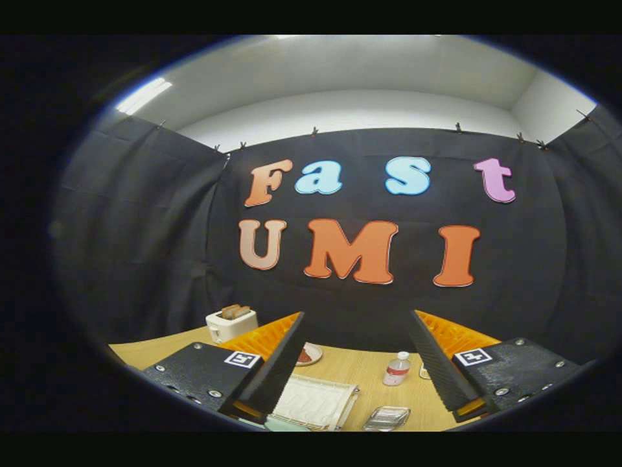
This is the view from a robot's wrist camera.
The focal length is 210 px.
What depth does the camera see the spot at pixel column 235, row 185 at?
Roughly 108.2 cm.
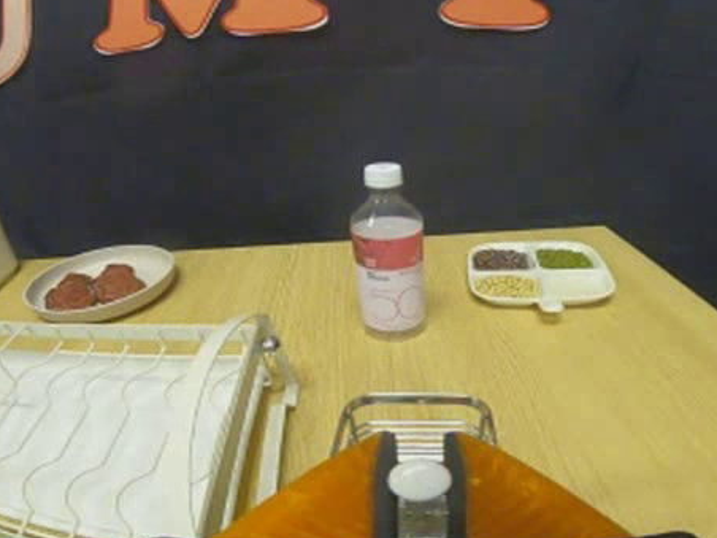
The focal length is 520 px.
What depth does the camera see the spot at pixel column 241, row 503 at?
Roughly 28.4 cm.
